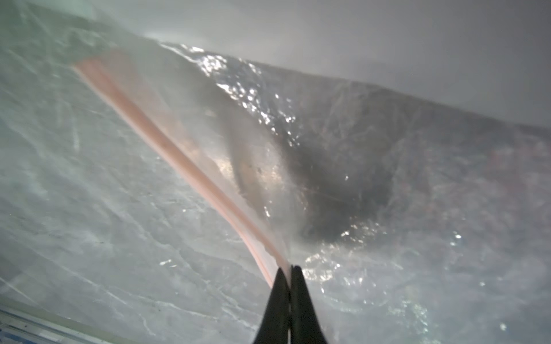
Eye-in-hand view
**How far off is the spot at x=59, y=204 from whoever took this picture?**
About 0.134 m

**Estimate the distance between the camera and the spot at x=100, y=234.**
About 0.138 m

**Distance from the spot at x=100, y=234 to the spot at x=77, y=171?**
About 0.047 m

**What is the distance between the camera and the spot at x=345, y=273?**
About 0.110 m

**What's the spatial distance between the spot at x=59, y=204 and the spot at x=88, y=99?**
About 0.088 m

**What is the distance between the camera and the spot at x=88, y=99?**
About 0.098 m

